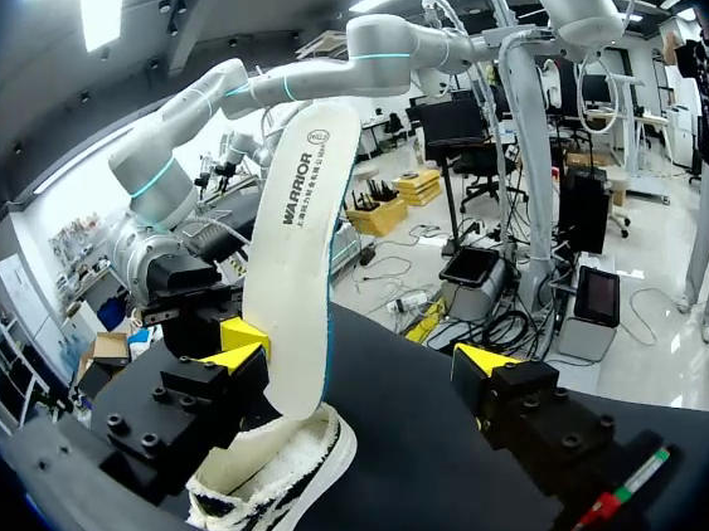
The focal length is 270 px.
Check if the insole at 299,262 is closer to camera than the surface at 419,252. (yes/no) yes
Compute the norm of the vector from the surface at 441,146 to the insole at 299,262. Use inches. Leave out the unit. 58.7
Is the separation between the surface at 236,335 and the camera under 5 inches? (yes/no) no
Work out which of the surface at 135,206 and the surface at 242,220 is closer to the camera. surface at 135,206
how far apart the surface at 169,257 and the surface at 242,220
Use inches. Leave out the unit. 43.0
